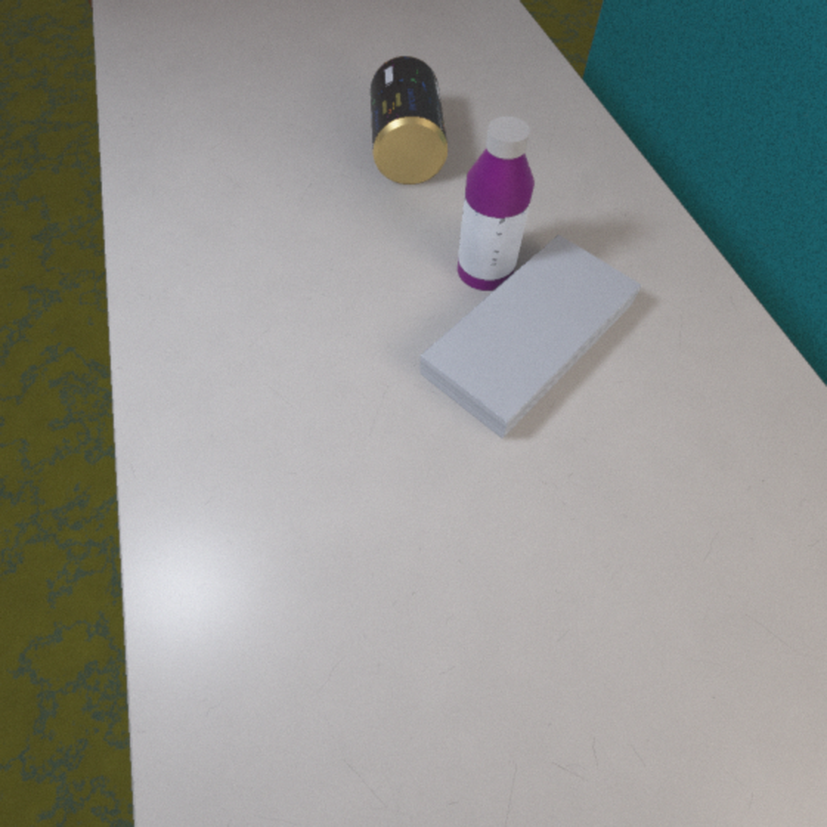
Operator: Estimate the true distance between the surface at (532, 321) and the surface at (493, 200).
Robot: Roughly 10.0 cm.
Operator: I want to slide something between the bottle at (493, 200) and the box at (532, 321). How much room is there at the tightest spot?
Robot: Roughly 0.9 cm.
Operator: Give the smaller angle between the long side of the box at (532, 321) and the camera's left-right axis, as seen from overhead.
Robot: Roughly 47 degrees.
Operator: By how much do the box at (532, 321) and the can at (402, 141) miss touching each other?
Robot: Roughly 14.3 cm.
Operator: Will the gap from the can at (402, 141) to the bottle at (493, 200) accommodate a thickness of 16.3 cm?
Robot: No.
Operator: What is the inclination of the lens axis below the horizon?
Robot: Roughly 61 degrees.
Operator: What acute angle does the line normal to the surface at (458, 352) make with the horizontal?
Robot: Roughly 90 degrees.
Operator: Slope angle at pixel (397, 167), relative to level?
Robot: Roughly 90 degrees.
